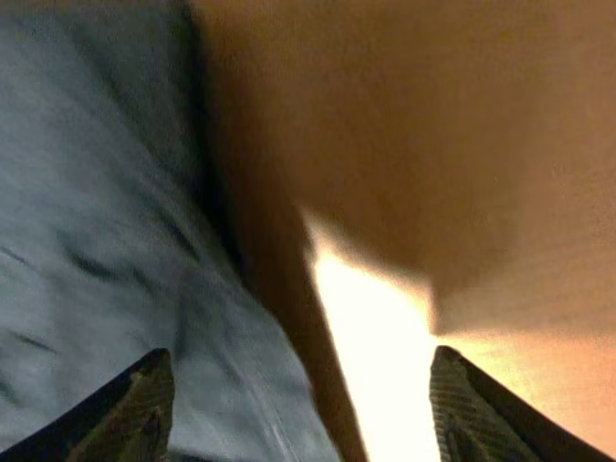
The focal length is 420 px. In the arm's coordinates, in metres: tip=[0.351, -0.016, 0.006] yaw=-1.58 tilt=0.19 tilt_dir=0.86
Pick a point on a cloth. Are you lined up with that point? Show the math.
Cloth: at (64, 271)
Where the gripper would land: (309, 336)
Error right in the image ≈ -0.066 m
Error up in the image ≈ 0.016 m
Image right, in the arm's axes = (cos(yaw), sin(yaw)) = (cos(-1.58), sin(-1.58)) = (-0.009, -1.000)
Image up, in the arm's axes = (-sin(yaw), cos(yaw)) = (1.000, -0.009)
Move = error right × image right + error up × image up = -0.066 × (-0.009, -1.000) + 0.016 × (1.000, -0.009) = (0.017, 0.066) m
Goal = tip + move = (0.351, -0.016) + (0.017, 0.066) = (0.368, 0.050) m
Length of the move = √(0.017² + 0.066²) = 0.068 m
Lined up (within 0.02 m)? 0.068 ≥ 0.02, so no
